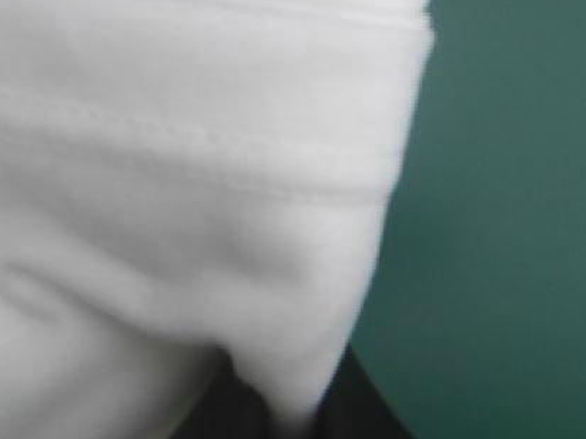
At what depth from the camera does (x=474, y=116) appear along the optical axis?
0.156 m

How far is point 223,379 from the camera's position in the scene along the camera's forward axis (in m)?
0.101

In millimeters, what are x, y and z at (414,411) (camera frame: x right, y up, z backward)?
(29, -46, -171)

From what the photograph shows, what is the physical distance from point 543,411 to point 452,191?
0.061 m

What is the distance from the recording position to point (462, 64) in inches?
6.01

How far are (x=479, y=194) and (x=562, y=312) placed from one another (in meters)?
0.037

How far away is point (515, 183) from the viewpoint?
16.1 cm

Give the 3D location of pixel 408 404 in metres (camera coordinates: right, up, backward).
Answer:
(0.028, -0.044, -0.171)

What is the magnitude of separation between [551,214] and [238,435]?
10.5cm

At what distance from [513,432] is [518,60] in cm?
9.0

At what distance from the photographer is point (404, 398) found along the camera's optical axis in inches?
6.70

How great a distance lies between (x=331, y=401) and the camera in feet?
0.313

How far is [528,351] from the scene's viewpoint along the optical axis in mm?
171

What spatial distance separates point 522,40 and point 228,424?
0.107 meters

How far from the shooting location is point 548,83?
15.6 centimetres

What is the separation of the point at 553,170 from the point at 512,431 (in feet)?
0.213

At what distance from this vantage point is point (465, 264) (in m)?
0.164

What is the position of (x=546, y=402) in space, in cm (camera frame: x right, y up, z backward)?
(6.2, -4.5, -17.5)
